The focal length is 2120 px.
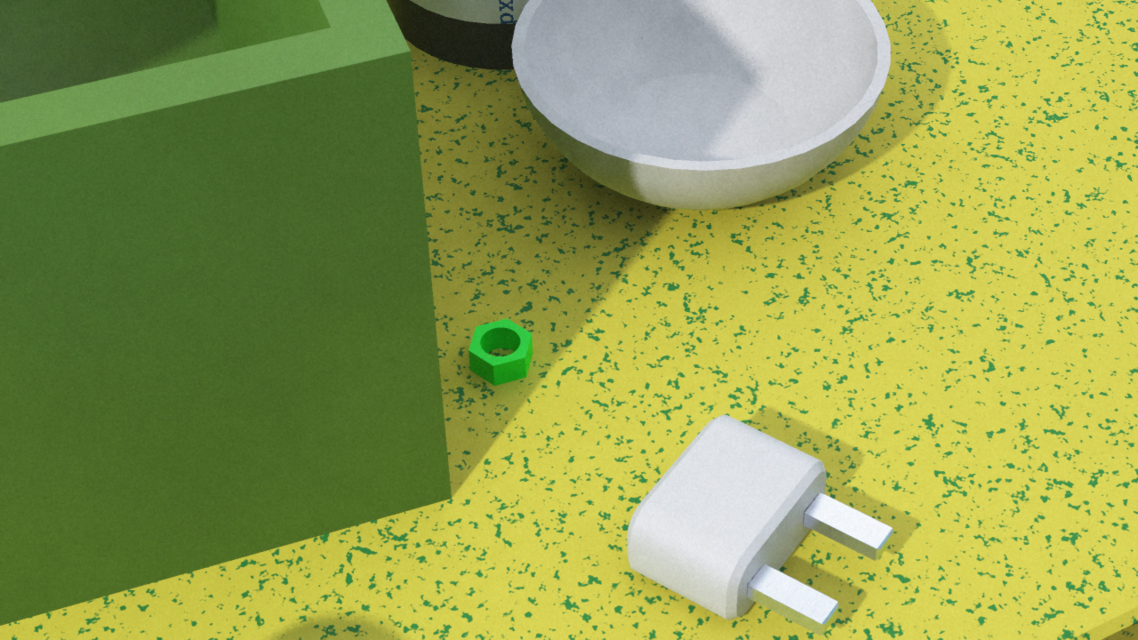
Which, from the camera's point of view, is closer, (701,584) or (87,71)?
(701,584)

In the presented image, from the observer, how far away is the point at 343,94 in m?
0.363

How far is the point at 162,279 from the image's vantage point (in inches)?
14.87

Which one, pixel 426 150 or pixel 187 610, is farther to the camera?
pixel 426 150

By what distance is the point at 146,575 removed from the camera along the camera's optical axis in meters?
0.431

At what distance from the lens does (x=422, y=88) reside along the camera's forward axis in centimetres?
54.2

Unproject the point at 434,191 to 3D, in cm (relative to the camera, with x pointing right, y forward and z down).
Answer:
(-3.3, 51.5, -3.1)

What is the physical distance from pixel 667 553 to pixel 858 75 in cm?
15.0

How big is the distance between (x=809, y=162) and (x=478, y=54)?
0.106 meters

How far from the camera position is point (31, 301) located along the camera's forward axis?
37.1cm

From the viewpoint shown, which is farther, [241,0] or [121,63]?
[121,63]

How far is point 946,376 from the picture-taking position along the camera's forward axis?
0.469m

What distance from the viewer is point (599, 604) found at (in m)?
0.427

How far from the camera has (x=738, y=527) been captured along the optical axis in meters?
0.415

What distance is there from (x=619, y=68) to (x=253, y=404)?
167 mm

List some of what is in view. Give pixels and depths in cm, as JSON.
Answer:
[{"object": "bowl", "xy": [701, 91], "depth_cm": 53.3}, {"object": "charger", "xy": [743, 525], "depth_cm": 41.6}]

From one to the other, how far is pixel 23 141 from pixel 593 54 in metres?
0.211

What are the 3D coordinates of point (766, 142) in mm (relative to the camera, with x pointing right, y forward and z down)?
(49, 519, -44)
